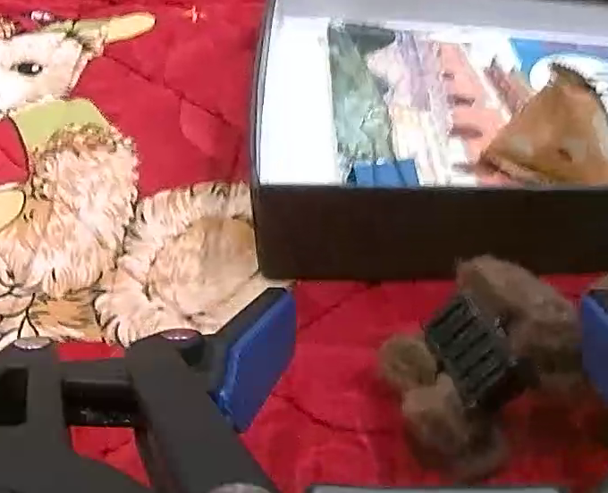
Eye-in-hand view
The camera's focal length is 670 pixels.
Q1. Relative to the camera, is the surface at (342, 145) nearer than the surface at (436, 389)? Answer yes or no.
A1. no

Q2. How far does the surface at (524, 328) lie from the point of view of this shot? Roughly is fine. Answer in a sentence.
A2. The surface at (524, 328) is at a depth of 157 millimetres.

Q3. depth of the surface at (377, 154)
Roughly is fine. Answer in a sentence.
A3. The surface at (377, 154) has a depth from the camera of 276 millimetres.

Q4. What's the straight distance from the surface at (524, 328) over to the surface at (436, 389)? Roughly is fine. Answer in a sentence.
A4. Taking depth into account, the surface at (524, 328) and the surface at (436, 389) are 27 millimetres apart.

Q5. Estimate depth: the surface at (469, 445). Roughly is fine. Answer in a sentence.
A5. The surface at (469, 445) has a depth from the camera of 166 millimetres.

